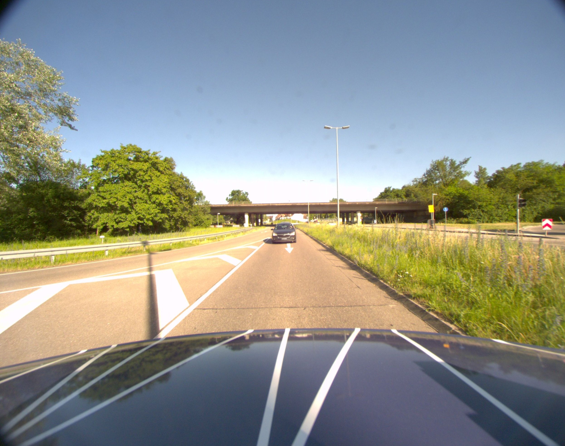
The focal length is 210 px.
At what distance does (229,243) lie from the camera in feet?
60.1

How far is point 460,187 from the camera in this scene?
4821 centimetres

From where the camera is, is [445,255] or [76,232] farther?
[76,232]

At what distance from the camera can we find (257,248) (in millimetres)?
13398

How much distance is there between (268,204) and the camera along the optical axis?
200 feet

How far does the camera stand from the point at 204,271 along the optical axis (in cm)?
739

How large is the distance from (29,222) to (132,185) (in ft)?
43.5

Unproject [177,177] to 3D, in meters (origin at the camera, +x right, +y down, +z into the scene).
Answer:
(-12.97, -5.65, 26.07)

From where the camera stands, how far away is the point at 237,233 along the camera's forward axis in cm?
2564

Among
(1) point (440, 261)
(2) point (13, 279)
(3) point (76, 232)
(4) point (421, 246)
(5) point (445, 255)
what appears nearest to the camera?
(1) point (440, 261)

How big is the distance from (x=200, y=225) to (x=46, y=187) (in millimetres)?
30940

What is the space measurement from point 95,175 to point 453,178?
71.8 meters

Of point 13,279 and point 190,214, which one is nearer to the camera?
point 13,279

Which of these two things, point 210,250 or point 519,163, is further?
point 519,163

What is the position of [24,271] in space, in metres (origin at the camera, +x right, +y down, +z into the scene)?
(-10.28, 1.96, 8.53)

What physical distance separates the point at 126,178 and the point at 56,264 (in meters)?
20.1

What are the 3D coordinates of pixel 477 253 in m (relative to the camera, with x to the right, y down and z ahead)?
(4.26, 0.67, 4.38)

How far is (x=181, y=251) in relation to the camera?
46.5 ft

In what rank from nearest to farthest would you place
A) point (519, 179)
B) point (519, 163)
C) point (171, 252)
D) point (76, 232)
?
point (171, 252)
point (76, 232)
point (519, 179)
point (519, 163)

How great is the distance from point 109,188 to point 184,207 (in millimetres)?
8295

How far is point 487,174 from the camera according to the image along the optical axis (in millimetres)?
53026

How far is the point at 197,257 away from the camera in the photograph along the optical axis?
11045mm

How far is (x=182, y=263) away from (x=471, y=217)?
58271 mm
